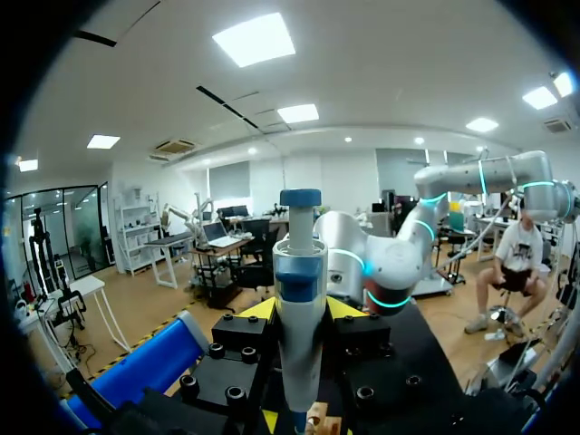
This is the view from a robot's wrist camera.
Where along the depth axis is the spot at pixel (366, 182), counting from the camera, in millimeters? 4926
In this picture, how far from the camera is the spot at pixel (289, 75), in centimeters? 168.8
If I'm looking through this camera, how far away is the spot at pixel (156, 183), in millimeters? 3968
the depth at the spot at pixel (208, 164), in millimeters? 5106
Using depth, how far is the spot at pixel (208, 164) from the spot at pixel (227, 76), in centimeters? 408.4
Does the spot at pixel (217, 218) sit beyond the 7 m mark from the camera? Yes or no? no
